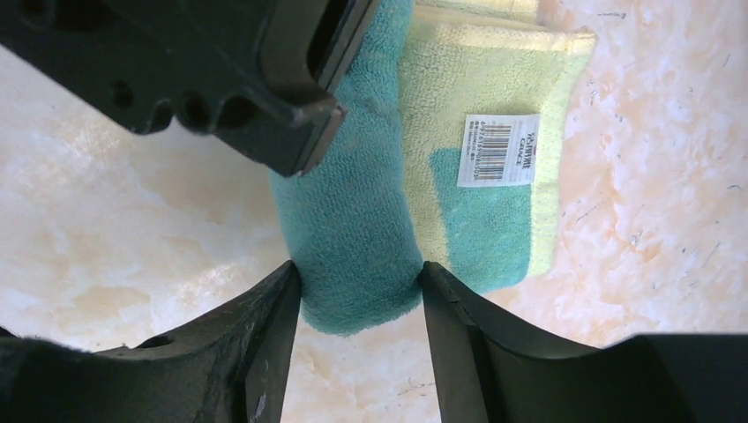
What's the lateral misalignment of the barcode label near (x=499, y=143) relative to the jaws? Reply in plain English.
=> Compared with the fingertips, the barcode label near (x=499, y=143) sits off to the side by 5.5 cm to the right.
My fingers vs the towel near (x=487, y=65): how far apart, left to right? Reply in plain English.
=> The horizontal offset in the image from the tool tip to the towel near (x=487, y=65) is 4.7 cm to the right.
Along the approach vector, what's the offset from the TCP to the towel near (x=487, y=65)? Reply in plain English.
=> Ignoring sideways offset, the towel near (x=487, y=65) is ahead of the fingertips along the gripper's pointing direction by 5.5 cm.
